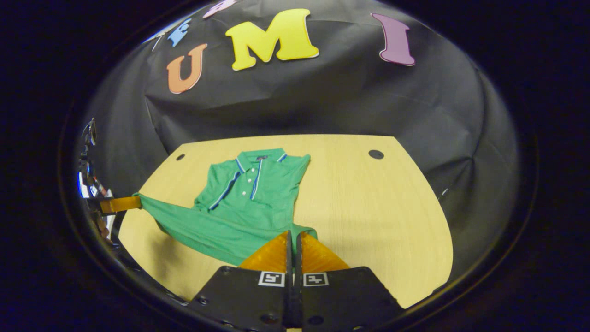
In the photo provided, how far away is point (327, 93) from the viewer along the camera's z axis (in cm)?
46.4

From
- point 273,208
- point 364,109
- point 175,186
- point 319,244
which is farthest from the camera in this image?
point 364,109

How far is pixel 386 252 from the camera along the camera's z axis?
198 mm

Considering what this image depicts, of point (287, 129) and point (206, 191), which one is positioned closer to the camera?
point (206, 191)

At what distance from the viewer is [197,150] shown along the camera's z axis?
1.948ft

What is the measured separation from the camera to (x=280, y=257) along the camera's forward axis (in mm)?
90

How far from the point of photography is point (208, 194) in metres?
0.34

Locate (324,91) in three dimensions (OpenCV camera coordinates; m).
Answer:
(0.103, -0.322, 0.460)

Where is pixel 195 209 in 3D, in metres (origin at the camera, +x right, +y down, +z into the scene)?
(-0.263, 0.117, 0.307)

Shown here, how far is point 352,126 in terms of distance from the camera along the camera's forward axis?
21.36 inches

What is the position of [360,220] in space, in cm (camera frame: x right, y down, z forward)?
(13.5, 11.9, 26.9)

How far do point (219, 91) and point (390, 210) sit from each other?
772mm

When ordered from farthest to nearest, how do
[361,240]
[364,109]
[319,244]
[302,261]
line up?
[364,109]
[361,240]
[319,244]
[302,261]

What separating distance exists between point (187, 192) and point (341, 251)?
460 mm

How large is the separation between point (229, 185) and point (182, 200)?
182 mm

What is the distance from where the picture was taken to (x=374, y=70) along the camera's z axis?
1.128ft

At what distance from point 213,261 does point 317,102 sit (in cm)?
62.7

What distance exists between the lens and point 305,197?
1.105 ft

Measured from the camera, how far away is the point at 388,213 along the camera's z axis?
0.880ft

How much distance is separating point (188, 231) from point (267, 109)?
0.55m

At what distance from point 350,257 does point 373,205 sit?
0.465 feet

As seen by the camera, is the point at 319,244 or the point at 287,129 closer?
the point at 319,244
